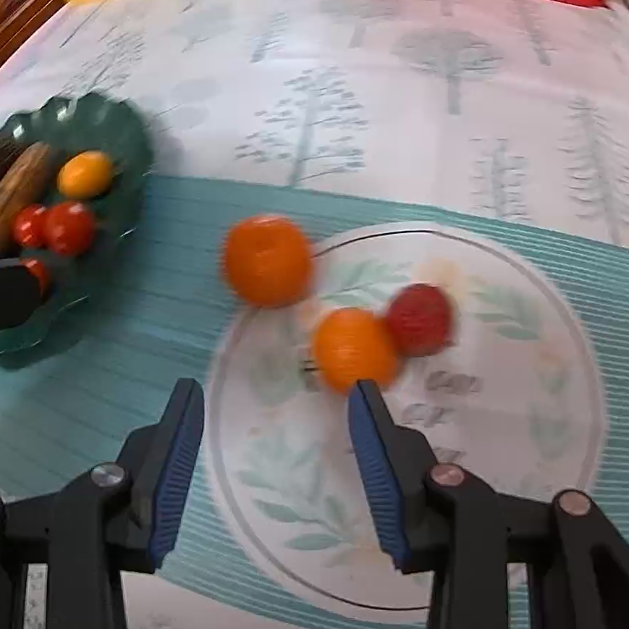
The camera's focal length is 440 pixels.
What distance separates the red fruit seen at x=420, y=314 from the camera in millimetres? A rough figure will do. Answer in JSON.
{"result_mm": 188}
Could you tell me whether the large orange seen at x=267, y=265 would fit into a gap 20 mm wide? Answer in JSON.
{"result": false}
